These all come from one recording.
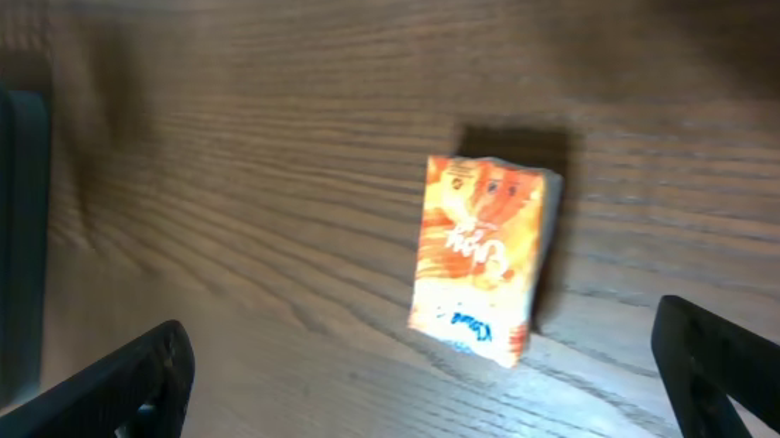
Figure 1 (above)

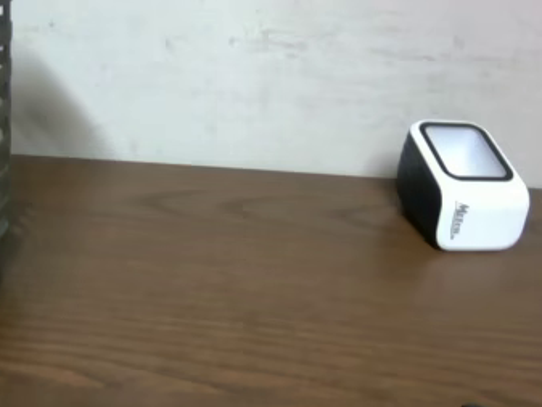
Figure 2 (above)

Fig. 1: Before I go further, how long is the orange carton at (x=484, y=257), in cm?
7.3 centimetres
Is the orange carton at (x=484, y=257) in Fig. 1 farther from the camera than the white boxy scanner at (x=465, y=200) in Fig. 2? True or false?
false
